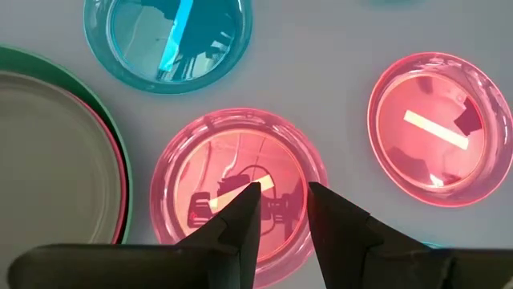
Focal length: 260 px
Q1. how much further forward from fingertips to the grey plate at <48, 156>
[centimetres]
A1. 8.7 cm

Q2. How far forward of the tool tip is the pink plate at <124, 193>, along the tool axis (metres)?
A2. 0.076 m

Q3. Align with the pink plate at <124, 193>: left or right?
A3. left

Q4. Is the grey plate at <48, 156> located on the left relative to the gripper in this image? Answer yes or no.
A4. yes

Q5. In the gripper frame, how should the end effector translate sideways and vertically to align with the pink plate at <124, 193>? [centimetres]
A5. 11.3 cm to the left; 4.5 cm down

